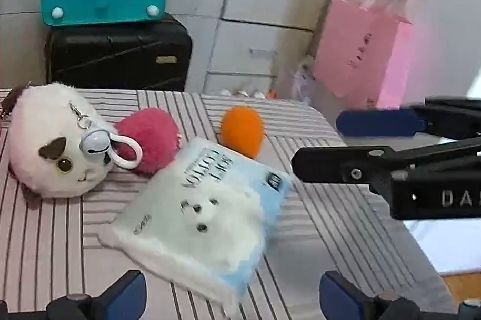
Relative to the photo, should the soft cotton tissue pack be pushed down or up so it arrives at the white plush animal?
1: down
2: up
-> 2
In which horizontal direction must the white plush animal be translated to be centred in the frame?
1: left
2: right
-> 2
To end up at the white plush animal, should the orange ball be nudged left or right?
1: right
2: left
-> 2
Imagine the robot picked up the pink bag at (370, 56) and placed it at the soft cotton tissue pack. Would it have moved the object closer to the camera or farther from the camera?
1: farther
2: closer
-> 2
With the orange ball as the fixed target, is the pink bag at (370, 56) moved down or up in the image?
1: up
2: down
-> 2
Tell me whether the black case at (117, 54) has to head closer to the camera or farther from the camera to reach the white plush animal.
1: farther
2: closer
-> 2
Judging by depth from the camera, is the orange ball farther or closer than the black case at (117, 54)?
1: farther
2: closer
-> 2
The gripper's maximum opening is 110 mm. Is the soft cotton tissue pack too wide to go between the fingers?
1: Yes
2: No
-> 2
